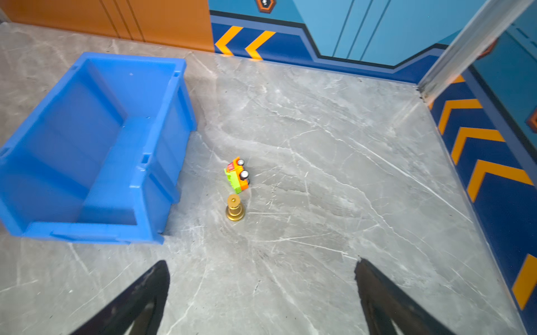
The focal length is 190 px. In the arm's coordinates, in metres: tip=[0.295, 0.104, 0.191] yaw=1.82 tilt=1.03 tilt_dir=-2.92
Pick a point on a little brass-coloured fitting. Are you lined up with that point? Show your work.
Little brass-coloured fitting: at (235, 208)
Going straight down, the gripper lands at: (254, 281)
Error right in the picture: about -0.029 m
Error up in the picture: about 0.078 m
Picture right, in the arm's axes = (cos(yaw), sin(yaw)) = (cos(1.82), sin(1.82)) = (-0.247, 0.969)
Picture up, in the arm's axes = (-sin(yaw), cos(yaw)) = (-0.969, -0.247)
Move = error right * picture right + error up * picture up = -0.029 * (-0.247, 0.969) + 0.078 * (-0.969, -0.247) = (-0.068, -0.047) m
Goal = tip + move = (0.295, 0.104) + (-0.068, -0.047) = (0.227, 0.057) m
Distance to move = sqrt((-0.068)^2 + (-0.047)^2) = 0.083 m
Lined up (within 0.02 m)? 0.083 >= 0.02, so no
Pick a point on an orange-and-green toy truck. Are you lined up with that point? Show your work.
Orange-and-green toy truck: at (238, 174)
Going straight down, the gripper lands at: (254, 281)
Error right in the picture: about -0.028 m
Error up in the picture: about 0.136 m
Picture right, in the arm's axes = (cos(yaw), sin(yaw)) = (cos(1.82), sin(1.82)) = (-0.247, 0.969)
Picture up, in the arm's axes = (-sin(yaw), cos(yaw)) = (-0.969, -0.247)
Move = error right * picture right + error up * picture up = -0.028 * (-0.247, 0.969) + 0.136 * (-0.969, -0.247) = (-0.125, -0.061) m
Goal = tip + move = (0.295, 0.104) + (-0.125, -0.061) = (0.170, 0.043) m
Distance to move = sqrt((-0.125)^2 + (-0.061)^2) = 0.139 m
Lined up (within 0.02 m)? 0.139 >= 0.02, so no
